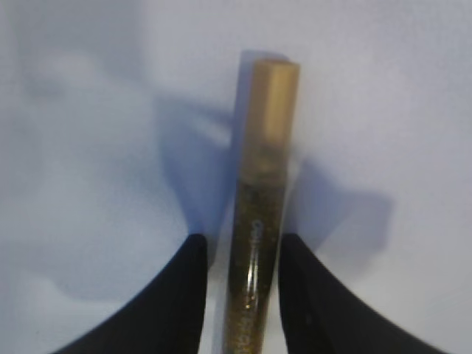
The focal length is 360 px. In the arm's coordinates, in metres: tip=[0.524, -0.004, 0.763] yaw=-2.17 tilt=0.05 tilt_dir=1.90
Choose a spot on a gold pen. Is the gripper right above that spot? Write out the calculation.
Gold pen: pixel (262, 172)
Going straight down, the gripper lands at: (243, 260)
Error right in the image ~ 0.005 m
Error up in the image ~ 0.037 m
Image right, in the arm's axes = (cos(yaw), sin(yaw)) = (cos(-2.17), sin(-2.17)) = (-0.564, -0.826)
Image up, in the arm's axes = (-sin(yaw), cos(yaw)) = (0.826, -0.564)
Move = error right * image right + error up * image up = 0.005 * (-0.564, -0.826) + 0.037 * (0.826, -0.564) = (0.028, -0.025) m
Target = tip + move = (0.524, -0.004) + (0.028, -0.025) = (0.552, -0.029) m
Distance to move = sqrt(0.028**2 + (-0.025)**2) = 0.038 m
Lined up (within 0.02 m)? 0.038 >= 0.02, so no
